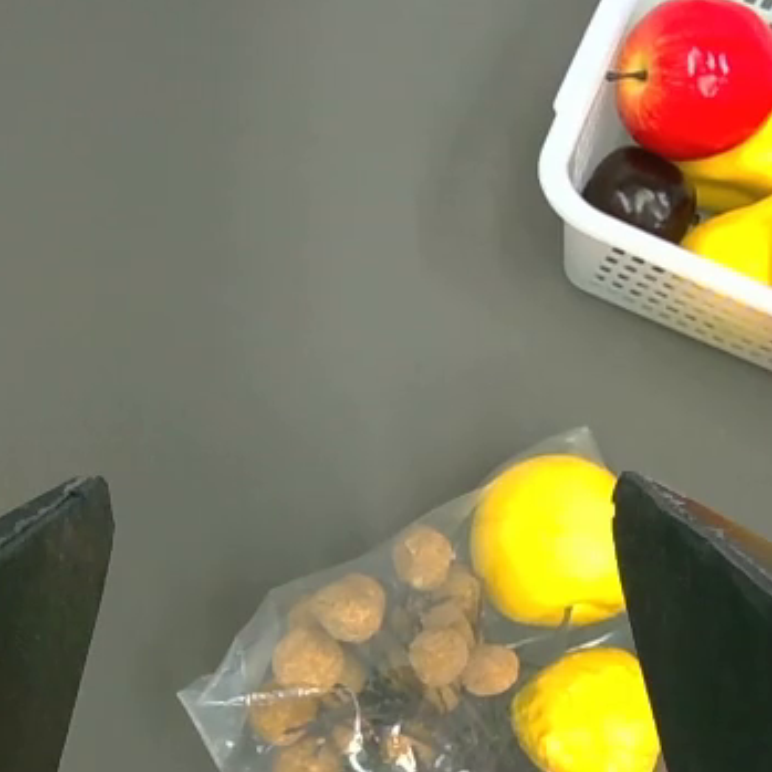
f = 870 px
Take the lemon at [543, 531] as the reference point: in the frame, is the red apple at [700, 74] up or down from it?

Up.

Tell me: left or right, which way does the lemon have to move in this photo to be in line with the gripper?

Left.

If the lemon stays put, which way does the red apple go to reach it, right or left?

Left.

